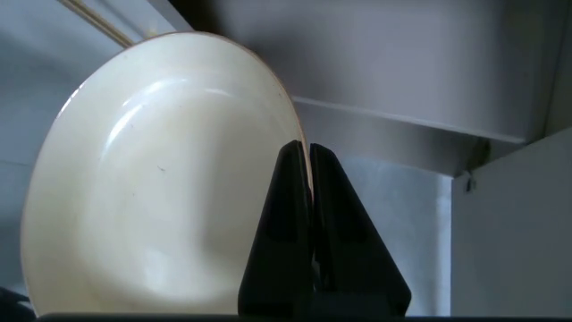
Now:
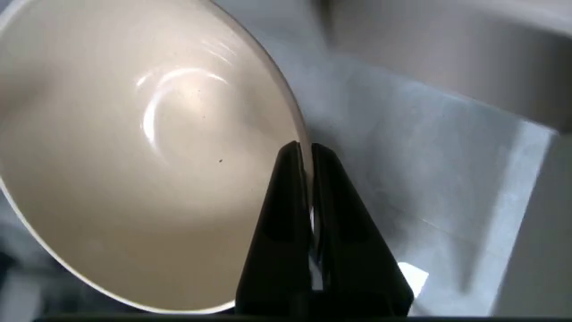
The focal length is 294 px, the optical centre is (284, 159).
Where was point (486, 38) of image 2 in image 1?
[389, 122]
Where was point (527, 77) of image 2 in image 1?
[421, 144]
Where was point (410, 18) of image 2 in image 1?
[337, 114]
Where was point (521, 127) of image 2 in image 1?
[439, 180]
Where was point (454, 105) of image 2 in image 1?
[388, 170]
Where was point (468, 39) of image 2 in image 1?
[378, 124]
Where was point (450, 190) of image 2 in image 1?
[401, 238]
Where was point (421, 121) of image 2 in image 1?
[366, 185]
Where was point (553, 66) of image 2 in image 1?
[434, 136]
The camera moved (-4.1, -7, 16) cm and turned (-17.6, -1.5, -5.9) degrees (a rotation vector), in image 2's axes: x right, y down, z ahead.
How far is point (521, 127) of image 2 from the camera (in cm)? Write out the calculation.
Match in image 1: (439, 180)
Lens distortion: small
With the camera's turn undone = (439, 180) rotated by (17.6, 1.5, 5.9) degrees = (453, 105)
Shift in x = 453 - 521 = -68 px
Pixels from centre = 453 - 284 = 169 px
Depth = (focal length * move right - pixels from centre * move ahead) / shift = (294 * (-4.1) - 169 * 16) / (-68) = (-1205.4 - 2704) / (-68) = -3909.4 / (-68) = 57.5 cm
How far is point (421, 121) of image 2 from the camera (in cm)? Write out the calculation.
Match in image 1: (366, 185)
Lens distortion: small
With the camera's turn undone = (366, 185) rotated by (17.6, 1.5, 5.9) degrees = (377, 103)
Shift in x = 377 - 421 = -44 px
Pixels from centre = 377 - 284 = 93 px
Depth = (focal length * move right - pixels from centre * move ahead) / shift = (294 * (-4.1) - 93 * 16) / (-44) = (-1205.4 - 1488) / (-44) = -2693.4 / (-44) = 61.2 cm
